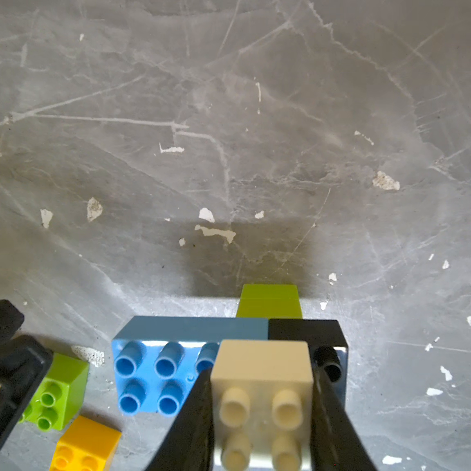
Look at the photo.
<question>Would the blue brick at (x=162, y=347) be cut away before the middle if you cropped the photo bit by bit from its right side?</question>
<answer>no</answer>
<question>If this photo were rotated 180 degrees, which would then sit nearer the top edge, the yellow lego brick at (x=86, y=446) or the blue brick at (x=162, y=347)?</question>
<answer>the yellow lego brick</answer>
<question>If the blue brick at (x=162, y=347) is nudged a bit to the right in the camera view, does the horizontal gap between it and the lime green brick at (x=56, y=402) shrink?</question>
<answer>no</answer>
<question>Do you disagree or agree: the gripper isn't to the right of the yellow lego brick at (x=86, y=446) in the wrist camera image.</question>
<answer>disagree</answer>
<question>Suppose the yellow lego brick at (x=86, y=446) gets flicked horizontally so it leaves the picture as soon as possible. Does it go left or right?</question>
<answer>left</answer>
<question>Would it be correct to say the blue brick at (x=162, y=347) sits farther from the lens than the yellow lego brick at (x=86, y=446)?</question>
<answer>no</answer>
